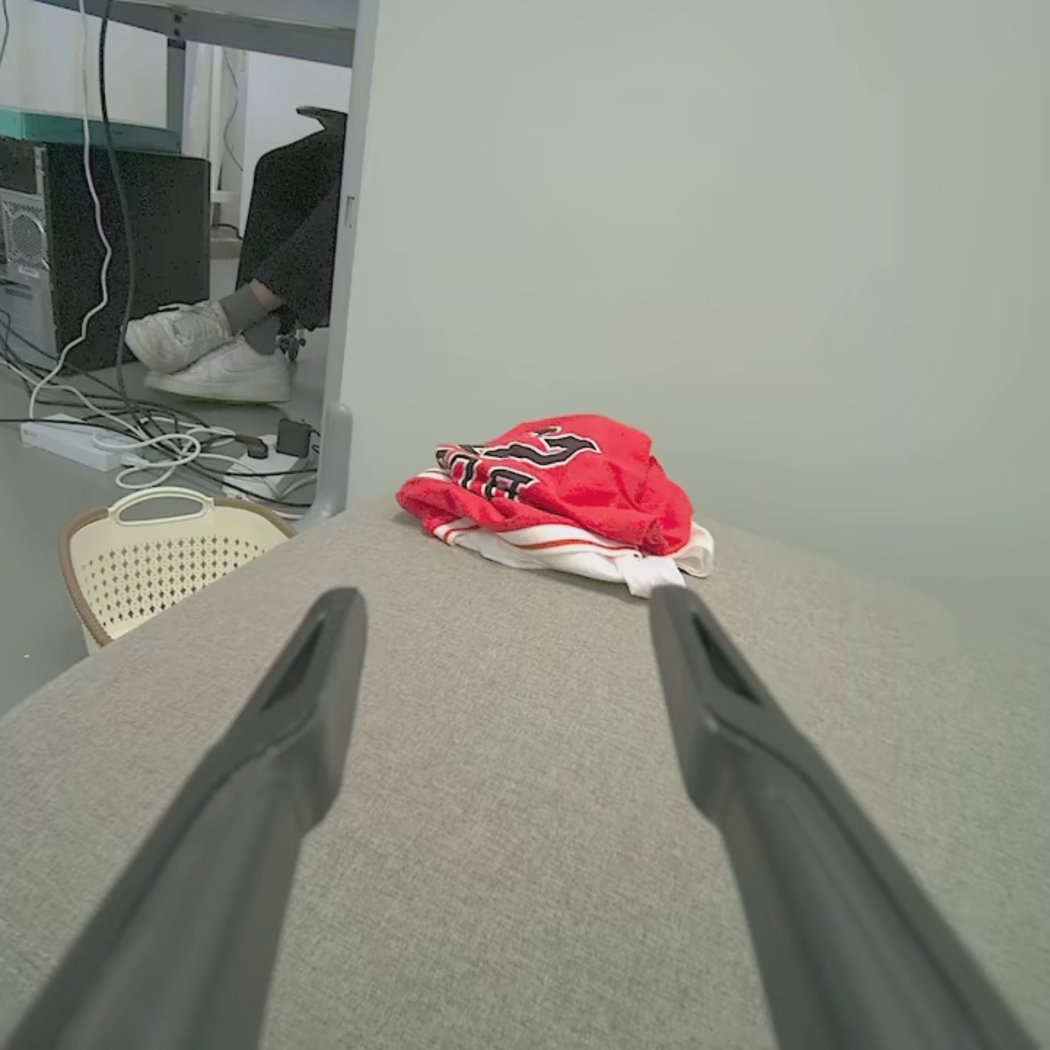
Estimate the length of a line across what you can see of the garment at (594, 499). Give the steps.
Real span ≈ 17.1 cm
Edges: (436, 463), (696, 523)
Span in pixels = sqrt((696 - 436)^2 + (523 - 463)^2) = 267 px
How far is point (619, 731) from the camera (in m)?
0.302
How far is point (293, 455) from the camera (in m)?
1.352
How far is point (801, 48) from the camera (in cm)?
66.6
